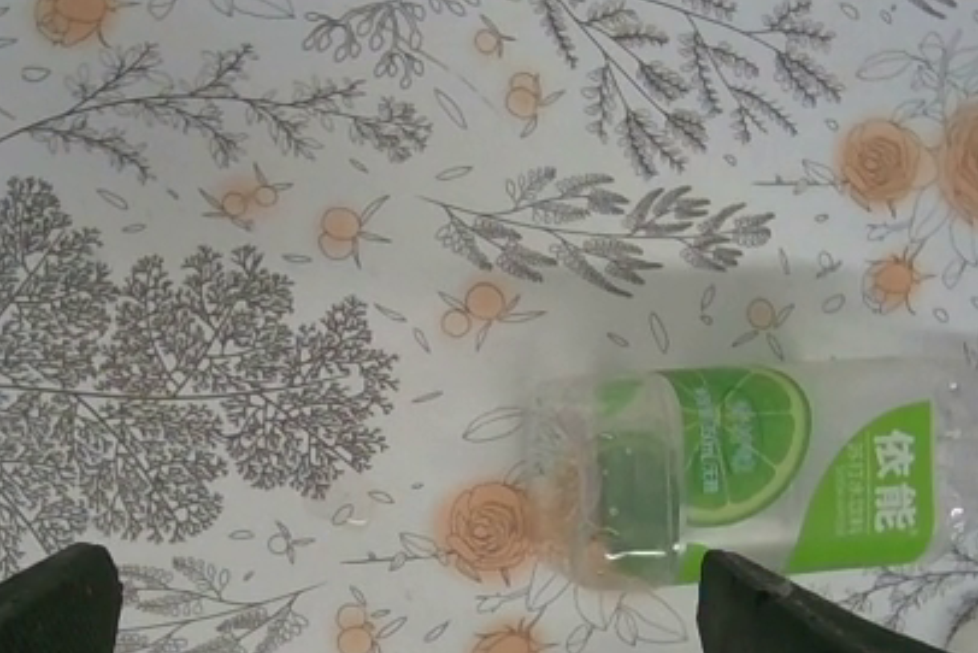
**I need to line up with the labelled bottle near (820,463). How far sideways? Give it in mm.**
106mm to the right

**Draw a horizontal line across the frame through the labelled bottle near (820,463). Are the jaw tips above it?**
no

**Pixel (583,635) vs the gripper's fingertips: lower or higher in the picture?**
lower

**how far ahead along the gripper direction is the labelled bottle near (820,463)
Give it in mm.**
71mm

